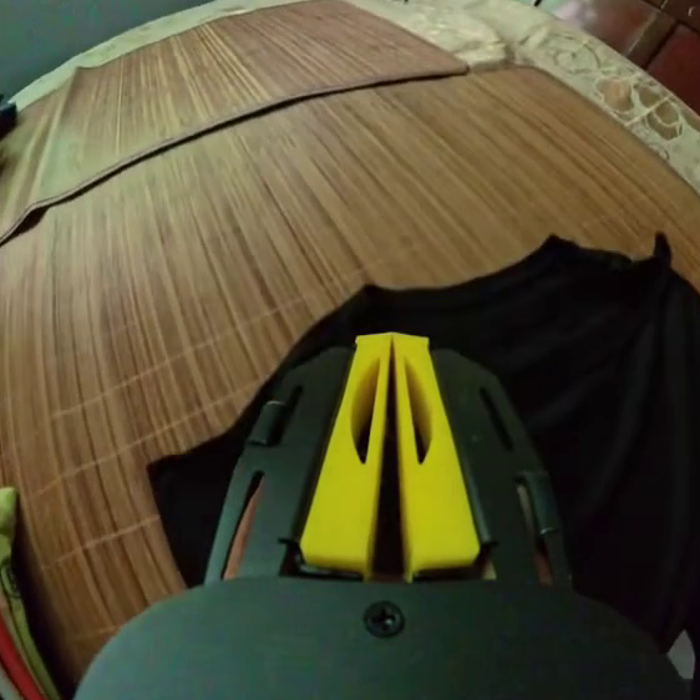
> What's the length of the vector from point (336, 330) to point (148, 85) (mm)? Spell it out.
Seven hundred twenty millimetres.
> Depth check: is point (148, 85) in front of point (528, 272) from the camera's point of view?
No.
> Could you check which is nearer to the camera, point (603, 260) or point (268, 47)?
Point (603, 260).
